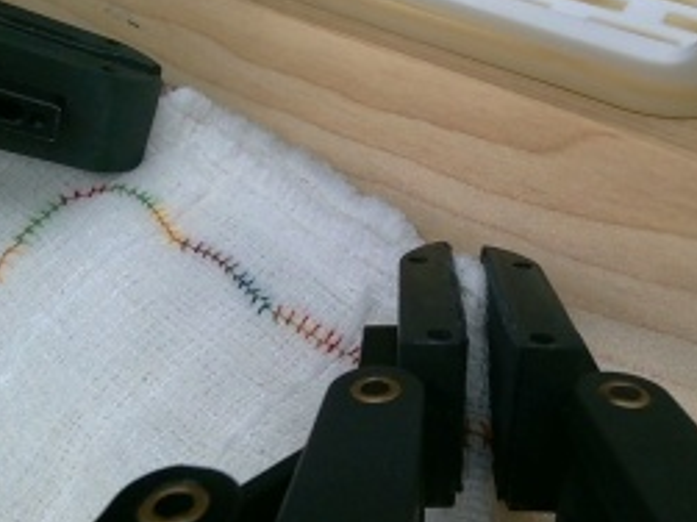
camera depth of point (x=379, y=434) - 6.2 cm
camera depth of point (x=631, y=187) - 12.5 cm
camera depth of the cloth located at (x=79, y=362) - 10.3 cm
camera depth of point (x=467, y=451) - 8.3 cm
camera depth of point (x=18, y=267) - 13.2 cm
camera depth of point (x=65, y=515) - 9.0 cm
